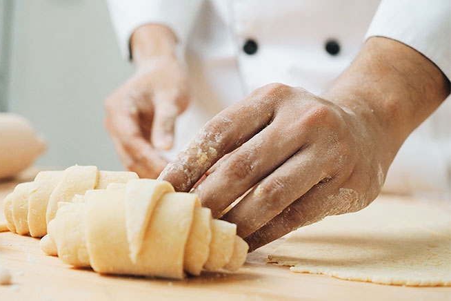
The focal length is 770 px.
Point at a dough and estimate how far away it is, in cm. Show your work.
Position in the image: (158, 230)
Edges: (49, 224), (245, 243)
Size in the image = √((245 - 49)² + (243 - 224)²) = 197 px
Physical size ≈ 12.0 cm
Distance from the camera = focal length × physical size / size in the image = 770 × 12.0 / 197 = 46.9 cm
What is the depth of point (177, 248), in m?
0.460
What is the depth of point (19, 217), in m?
0.579
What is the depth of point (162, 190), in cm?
47.4
